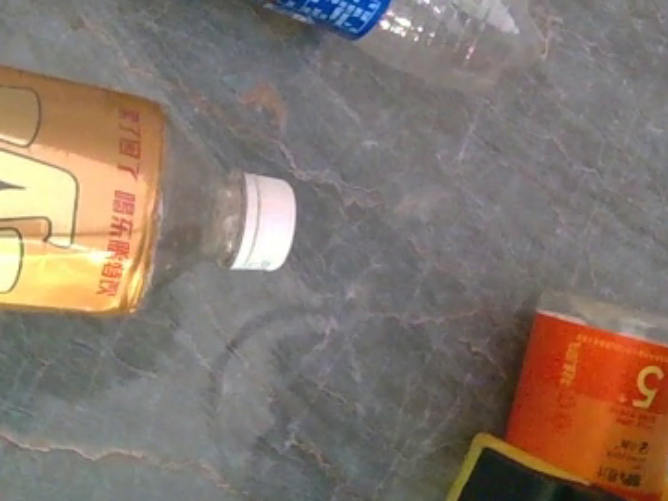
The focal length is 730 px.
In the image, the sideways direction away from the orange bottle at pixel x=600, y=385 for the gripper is left.
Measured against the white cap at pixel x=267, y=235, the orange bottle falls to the right in the image.
